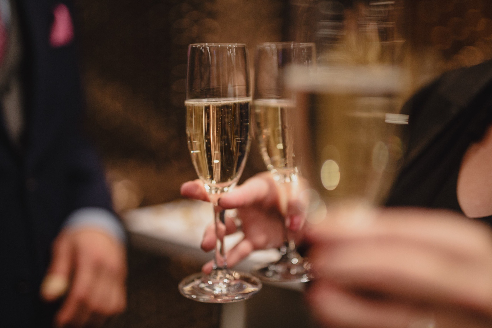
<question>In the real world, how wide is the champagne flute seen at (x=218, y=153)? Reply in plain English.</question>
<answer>5.8 cm or so.</answer>
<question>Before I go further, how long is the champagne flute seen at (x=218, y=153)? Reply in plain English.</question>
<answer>That's around 26.1 cm.</answer>
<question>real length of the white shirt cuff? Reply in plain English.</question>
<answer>Estimated 9.3 cm.</answer>
